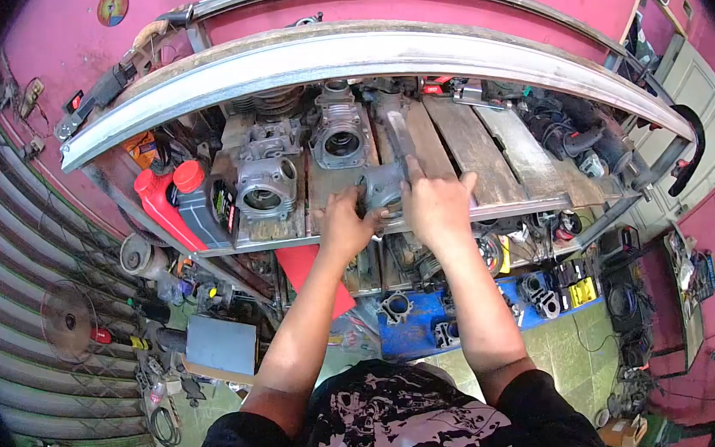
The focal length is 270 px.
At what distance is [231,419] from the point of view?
0.832 feet

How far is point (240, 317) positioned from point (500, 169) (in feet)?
4.89

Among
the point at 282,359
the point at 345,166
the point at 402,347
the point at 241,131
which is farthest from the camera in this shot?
the point at 402,347

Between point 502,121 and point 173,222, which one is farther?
point 502,121

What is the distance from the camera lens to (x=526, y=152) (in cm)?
63.6

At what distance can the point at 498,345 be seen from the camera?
12.08 inches

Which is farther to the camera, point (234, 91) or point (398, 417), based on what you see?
point (398, 417)

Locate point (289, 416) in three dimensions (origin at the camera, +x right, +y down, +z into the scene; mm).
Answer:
(-96, 263, 284)

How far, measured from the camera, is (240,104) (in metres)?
0.63

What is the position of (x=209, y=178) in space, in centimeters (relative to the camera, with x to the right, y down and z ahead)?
(-26.7, -8.4, 42.4)

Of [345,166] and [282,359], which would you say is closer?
[282,359]

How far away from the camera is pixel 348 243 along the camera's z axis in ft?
1.32

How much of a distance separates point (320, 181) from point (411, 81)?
356 millimetres

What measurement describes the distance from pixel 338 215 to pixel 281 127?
293mm

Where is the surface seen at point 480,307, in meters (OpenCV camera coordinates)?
(0.162, 0.110, 0.310)

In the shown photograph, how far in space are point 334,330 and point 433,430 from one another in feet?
3.53

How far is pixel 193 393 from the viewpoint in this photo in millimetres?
1186

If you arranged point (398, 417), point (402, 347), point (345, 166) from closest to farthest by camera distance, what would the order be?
point (398, 417)
point (345, 166)
point (402, 347)

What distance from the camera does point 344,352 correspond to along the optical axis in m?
1.21

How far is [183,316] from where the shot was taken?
4.874ft

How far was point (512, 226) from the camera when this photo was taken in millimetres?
1061

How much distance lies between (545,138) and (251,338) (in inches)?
51.59

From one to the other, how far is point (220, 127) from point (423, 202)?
801 mm
